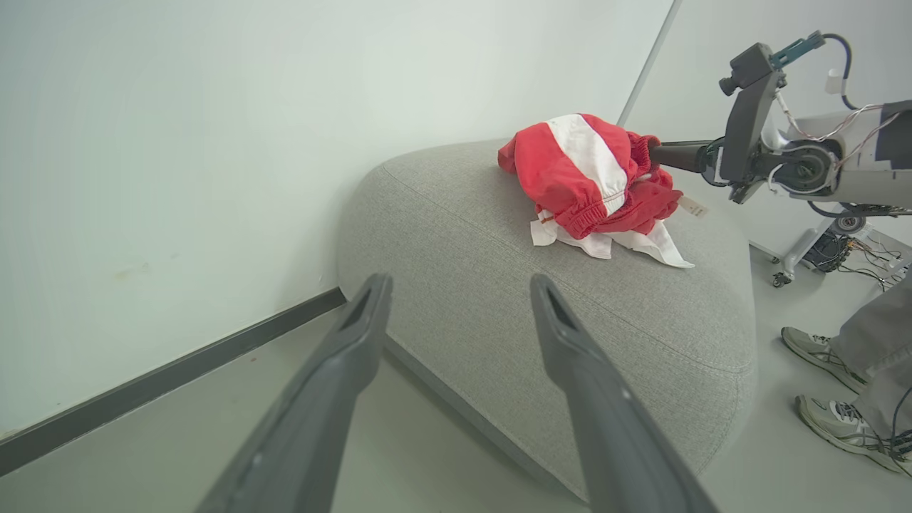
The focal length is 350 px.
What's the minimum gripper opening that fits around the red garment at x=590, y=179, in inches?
6.6 inches
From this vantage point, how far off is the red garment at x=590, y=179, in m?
0.304 meters
